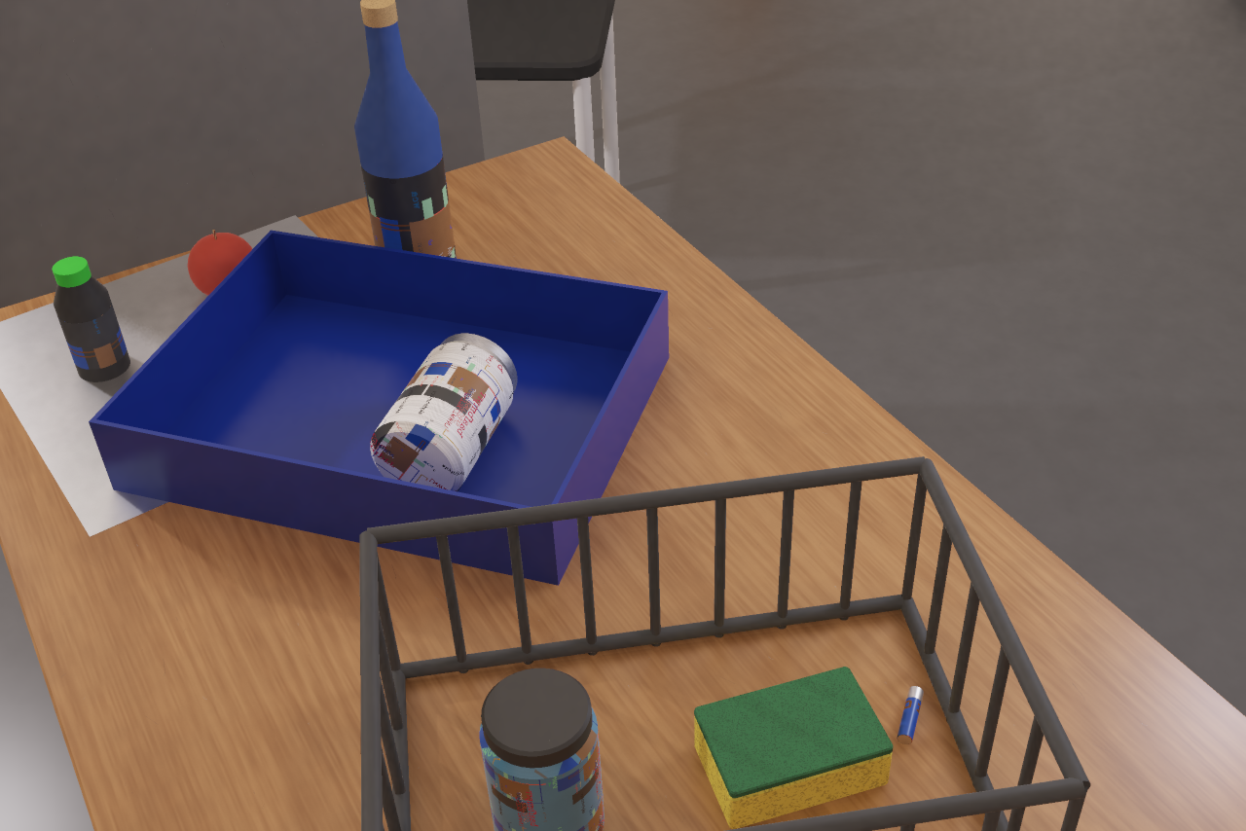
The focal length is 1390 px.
point (315, 206) distance to camera (metres): 1.83
the battery at pixel (910, 715) observed depth (metres): 0.95
the jar at pixel (446, 414) z-depth (metres): 1.11
the bottle at pixel (89, 322) depth estimate (metres): 1.25
point (391, 138) distance from viewpoint (metres): 1.24
far object point (568, 36) vs point (328, 518): point (568, 36)
point (371, 359) depth from viewpoint (metres): 1.30
